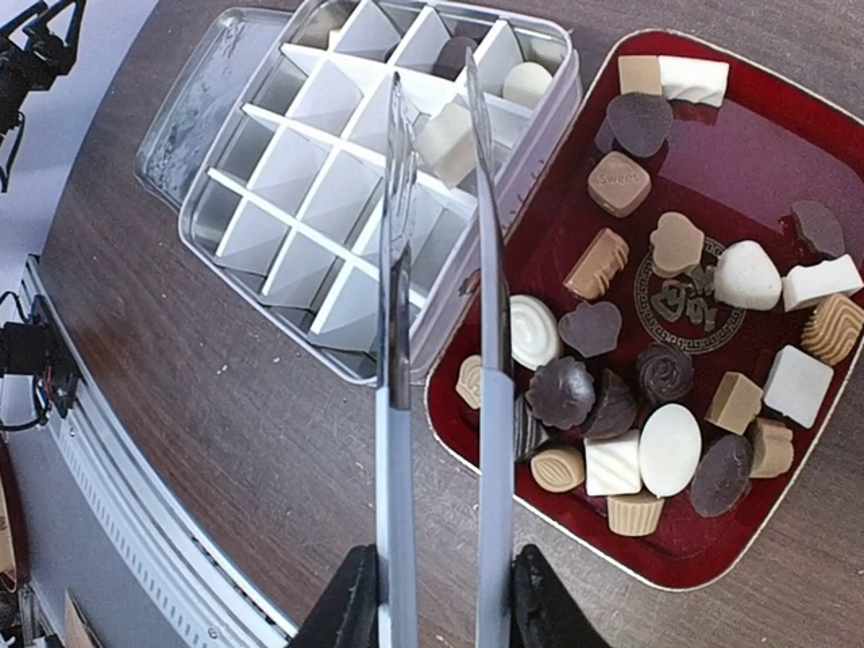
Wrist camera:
<question>If this photo were mirrored left to right, would the part of the dark red tray at [778, 147] end up on the left half?</question>
<answer>yes</answer>
<question>Which half of the photo, right or left, would you crop off to keep the part of the dark red tray at [778, 147]?</question>
<answer>left</answer>
